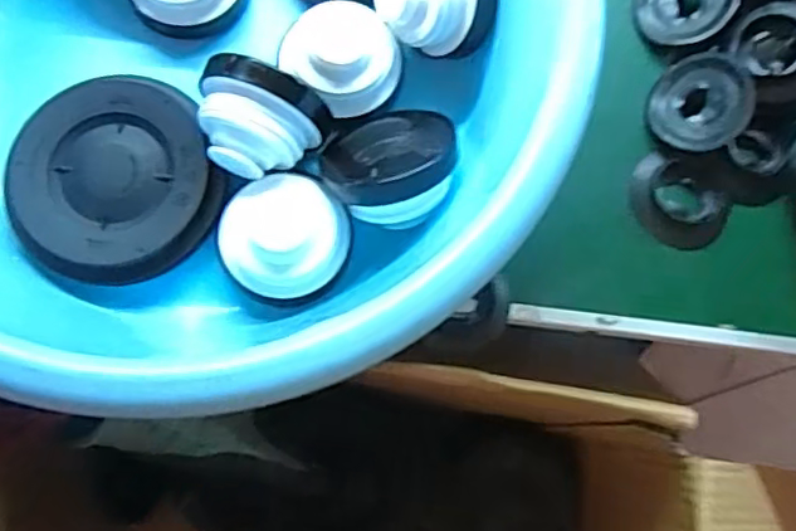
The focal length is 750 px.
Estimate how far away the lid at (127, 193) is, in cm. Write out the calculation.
Endpoints: (4, 180), (223, 180)
Physical size ≈ 12.6 cm
Size in the image = 223 - 4 = 219 px
Depth = focal length * physical size / size in the image = 750 * 12.6 / 219 = 43.2 cm
